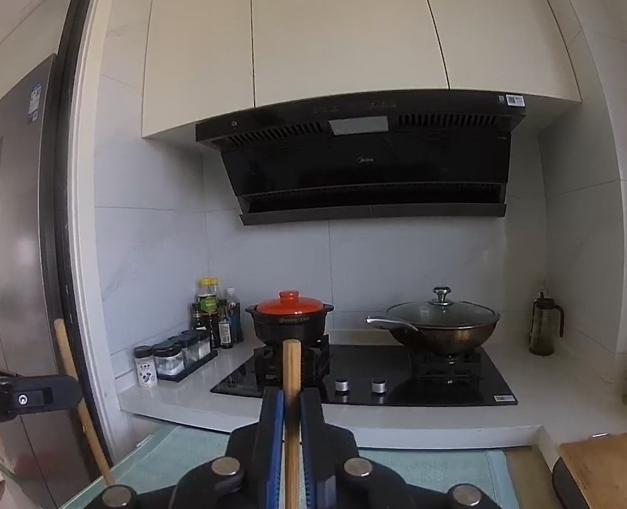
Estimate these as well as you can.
(1) Give the depth of pixel (31, 182) relative to the camera. Roughly is fine.
Solution: 76 centimeters
(2) depth of pixel (278, 32)
Roughly is fine.
Solution: 82 centimeters
(3) Let me check the distance from pixel (534, 422) to pixel (156, 15). Roughly is fine.
Solution: 154 centimeters
(4) Depth estimate for pixel (413, 433), please. Roughly is fine.
Solution: 59 centimeters
(5) Report the depth value at pixel (566, 146). Roughly is fine.
Solution: 80 centimeters
(6) So how far away from us is pixel (19, 93) in this picture? Roughly is fine.
Solution: 79 centimeters
(7) What distance separates pixel (534, 422) from the camera? Roughly is fine.
Solution: 54 centimeters
